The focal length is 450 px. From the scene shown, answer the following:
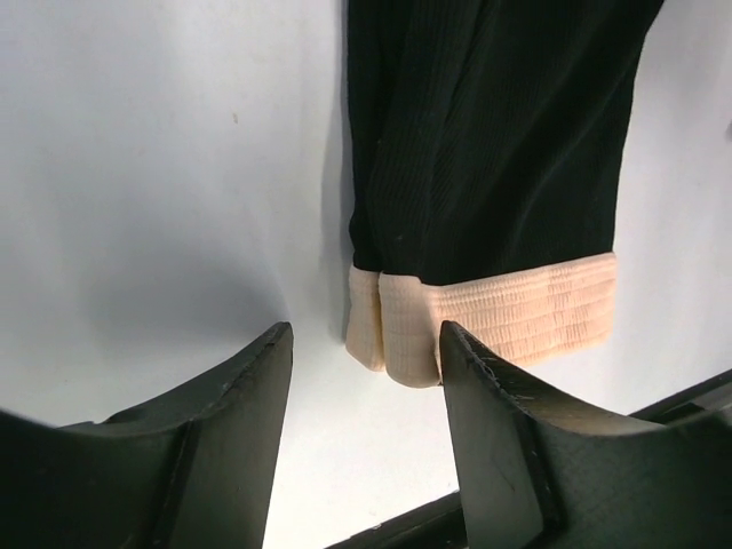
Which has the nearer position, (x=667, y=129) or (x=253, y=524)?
(x=253, y=524)

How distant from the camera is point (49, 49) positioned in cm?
10.2

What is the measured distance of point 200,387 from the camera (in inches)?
3.58

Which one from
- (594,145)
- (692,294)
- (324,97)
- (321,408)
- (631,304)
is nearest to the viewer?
(324,97)

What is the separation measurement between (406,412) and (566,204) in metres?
0.111

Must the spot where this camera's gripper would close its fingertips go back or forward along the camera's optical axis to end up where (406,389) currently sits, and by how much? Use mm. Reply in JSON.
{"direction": "forward", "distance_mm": 41}

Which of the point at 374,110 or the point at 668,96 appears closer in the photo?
the point at 374,110

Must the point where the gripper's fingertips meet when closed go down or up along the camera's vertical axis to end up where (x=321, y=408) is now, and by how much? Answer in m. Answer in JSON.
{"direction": "down", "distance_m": 0.034}

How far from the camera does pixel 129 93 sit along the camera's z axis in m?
0.112

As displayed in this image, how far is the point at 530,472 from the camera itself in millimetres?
67

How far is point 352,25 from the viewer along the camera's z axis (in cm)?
13.6

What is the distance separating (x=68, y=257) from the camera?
0.377 feet

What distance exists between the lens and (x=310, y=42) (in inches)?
5.18

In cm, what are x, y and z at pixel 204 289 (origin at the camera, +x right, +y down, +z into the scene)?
(-4.9, 0.6, 13.5)

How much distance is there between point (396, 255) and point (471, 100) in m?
0.063

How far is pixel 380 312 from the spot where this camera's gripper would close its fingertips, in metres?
0.009

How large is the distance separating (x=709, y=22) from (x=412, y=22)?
19.7cm

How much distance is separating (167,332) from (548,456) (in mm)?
111

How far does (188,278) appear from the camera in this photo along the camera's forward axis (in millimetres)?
132

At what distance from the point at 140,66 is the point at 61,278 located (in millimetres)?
58

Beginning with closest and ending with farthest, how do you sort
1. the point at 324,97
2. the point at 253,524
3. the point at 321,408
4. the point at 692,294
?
1. the point at 253,524
2. the point at 324,97
3. the point at 321,408
4. the point at 692,294

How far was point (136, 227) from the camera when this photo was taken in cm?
12.1

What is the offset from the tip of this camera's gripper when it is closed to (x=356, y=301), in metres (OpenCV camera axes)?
(-0.002, -0.007, 0.007)

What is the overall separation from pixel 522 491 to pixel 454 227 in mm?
108

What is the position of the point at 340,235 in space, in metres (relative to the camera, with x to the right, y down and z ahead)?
(-0.009, -0.013, 0.154)

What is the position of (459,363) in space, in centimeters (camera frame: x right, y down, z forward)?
(2.5, 2.4, 11.9)

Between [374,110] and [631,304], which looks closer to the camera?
[374,110]
